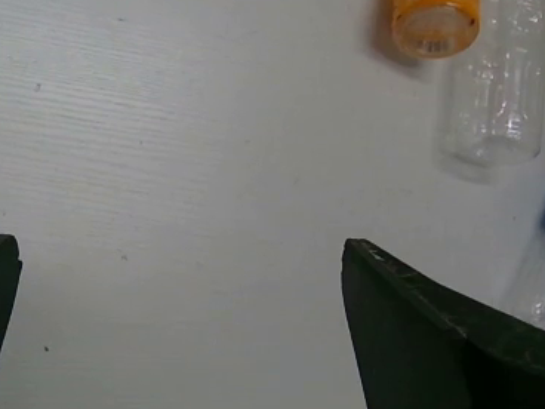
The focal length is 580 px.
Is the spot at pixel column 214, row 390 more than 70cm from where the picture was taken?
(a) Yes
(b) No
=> (b)
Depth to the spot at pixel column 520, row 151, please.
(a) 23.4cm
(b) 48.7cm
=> (b)
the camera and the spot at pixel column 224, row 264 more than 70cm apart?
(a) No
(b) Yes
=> (a)
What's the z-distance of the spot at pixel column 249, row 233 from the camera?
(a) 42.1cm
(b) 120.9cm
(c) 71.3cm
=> (a)
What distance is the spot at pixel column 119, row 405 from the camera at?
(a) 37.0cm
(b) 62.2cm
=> (a)
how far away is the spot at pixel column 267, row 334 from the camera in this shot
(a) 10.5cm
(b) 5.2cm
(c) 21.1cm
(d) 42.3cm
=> (d)
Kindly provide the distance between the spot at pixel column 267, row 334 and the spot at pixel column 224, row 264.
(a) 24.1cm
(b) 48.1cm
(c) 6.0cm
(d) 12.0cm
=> (c)
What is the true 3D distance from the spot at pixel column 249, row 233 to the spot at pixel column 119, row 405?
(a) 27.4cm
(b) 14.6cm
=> (b)
